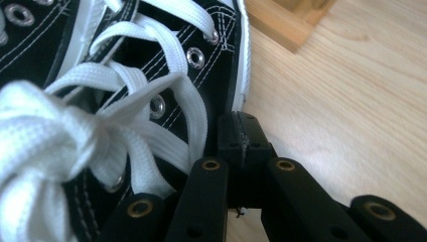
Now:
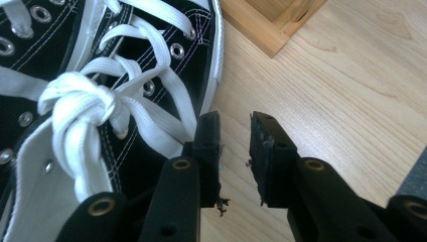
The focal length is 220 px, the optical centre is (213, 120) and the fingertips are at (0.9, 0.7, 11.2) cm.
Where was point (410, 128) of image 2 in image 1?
out of view
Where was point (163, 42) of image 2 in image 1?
[178, 45]
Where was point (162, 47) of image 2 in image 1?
[177, 52]
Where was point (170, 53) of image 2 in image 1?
[187, 60]
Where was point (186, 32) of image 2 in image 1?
[207, 34]
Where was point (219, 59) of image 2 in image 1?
[246, 70]
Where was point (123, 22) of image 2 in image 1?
[124, 20]
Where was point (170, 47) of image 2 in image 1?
[187, 53]
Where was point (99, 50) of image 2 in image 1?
[89, 57]
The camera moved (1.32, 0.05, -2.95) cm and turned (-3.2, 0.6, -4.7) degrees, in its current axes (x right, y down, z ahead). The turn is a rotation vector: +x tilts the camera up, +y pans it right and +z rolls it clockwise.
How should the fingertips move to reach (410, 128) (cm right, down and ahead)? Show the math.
Same point in image 1: out of view, so can't triangulate
Estimated depth ≈ 18.6 cm
Right of the camera ≈ 16.9 cm
Down from the camera ≈ 0.7 cm
From the fingertips = (right, down, depth) − fingertips = (16.9, 0.7, 18.6) − (0.9, 0.7, 11.2) = (16.0, 0.0, 7.4) cm
Would the fingertips close on that exact spot? no
